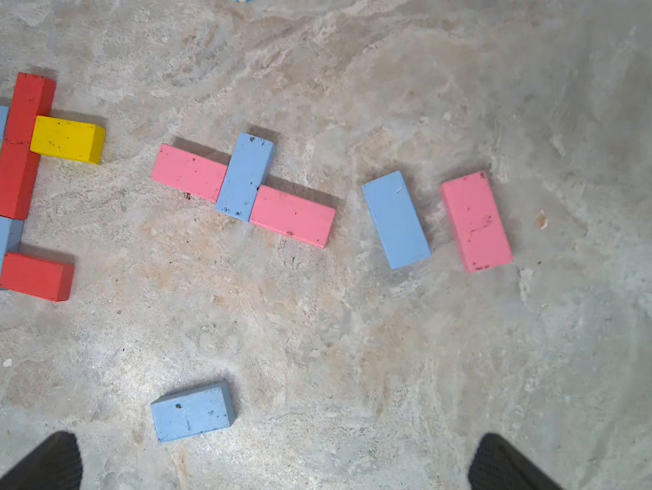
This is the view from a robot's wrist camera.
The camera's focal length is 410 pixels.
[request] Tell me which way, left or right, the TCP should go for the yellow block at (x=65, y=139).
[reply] left
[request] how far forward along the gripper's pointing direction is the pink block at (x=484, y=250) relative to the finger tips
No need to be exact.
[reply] 0.18 m
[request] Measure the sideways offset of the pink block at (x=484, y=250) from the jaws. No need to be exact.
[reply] right: 0.14 m
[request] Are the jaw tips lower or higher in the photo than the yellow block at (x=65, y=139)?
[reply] lower
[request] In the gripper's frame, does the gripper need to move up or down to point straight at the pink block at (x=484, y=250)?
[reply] down
